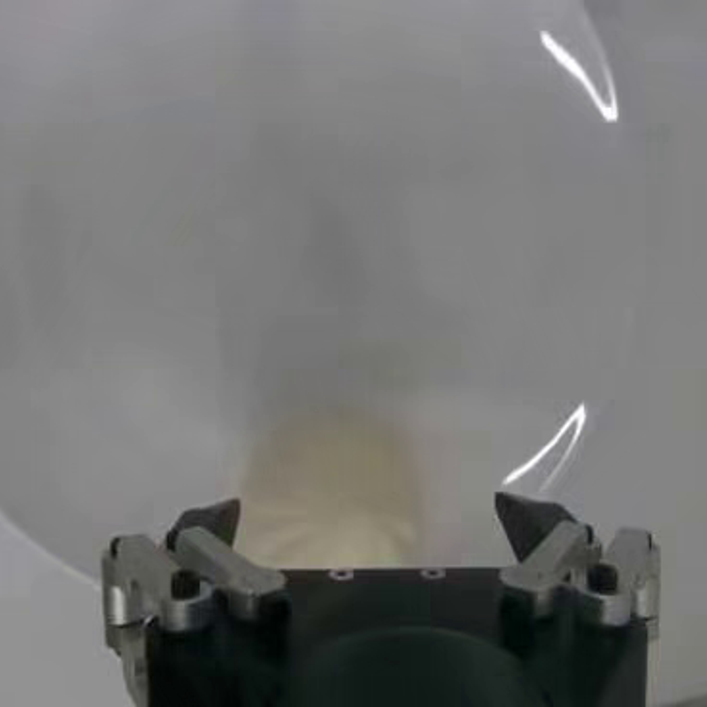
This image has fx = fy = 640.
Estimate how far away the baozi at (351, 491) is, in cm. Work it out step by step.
True span: about 8.5 cm
Endpoints: (241, 491), (419, 491)
Apparent span = 419 - 241 = 178 px
Distance = focal length * true span / apparent span = 640 * 8.5 / 178 = 30.6 cm
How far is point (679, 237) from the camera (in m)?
0.335
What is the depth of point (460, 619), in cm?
14.6
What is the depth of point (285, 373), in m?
0.275
